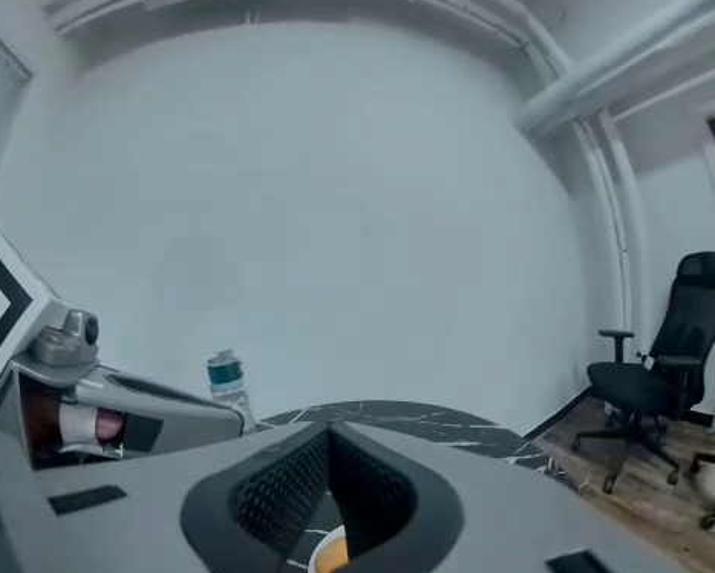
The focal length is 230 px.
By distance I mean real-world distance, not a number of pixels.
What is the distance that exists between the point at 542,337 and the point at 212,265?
1686 mm

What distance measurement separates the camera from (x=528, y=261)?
1.148 metres

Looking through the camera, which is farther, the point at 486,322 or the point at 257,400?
the point at 486,322

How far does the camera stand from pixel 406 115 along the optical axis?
1.000 meters

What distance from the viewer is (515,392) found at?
1067 mm

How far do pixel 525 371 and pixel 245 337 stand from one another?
4.616ft

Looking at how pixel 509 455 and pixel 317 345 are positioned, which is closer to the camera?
pixel 509 455

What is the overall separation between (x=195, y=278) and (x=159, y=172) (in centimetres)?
47.6

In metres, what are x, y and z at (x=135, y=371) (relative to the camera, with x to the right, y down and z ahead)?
(-0.810, 0.298, 0.592)

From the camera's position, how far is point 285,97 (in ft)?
2.776

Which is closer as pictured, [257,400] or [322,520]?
[322,520]

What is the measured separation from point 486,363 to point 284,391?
36.37 inches

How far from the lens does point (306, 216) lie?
82.7 cm

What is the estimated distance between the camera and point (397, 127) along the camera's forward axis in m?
0.976

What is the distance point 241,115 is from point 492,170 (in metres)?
1.246

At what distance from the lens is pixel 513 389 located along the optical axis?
106.4 centimetres

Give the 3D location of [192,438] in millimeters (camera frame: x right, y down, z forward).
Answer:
(-86, 79, 88)

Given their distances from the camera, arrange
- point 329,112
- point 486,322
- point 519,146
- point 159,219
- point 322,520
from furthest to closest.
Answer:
point 519,146, point 486,322, point 329,112, point 159,219, point 322,520

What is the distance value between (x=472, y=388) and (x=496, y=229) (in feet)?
2.584

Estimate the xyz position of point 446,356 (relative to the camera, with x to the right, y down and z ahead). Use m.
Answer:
(0.388, 0.294, 0.947)

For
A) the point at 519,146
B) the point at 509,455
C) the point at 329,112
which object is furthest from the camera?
the point at 519,146

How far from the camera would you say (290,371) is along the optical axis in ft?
2.485

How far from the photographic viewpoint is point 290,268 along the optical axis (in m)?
0.794
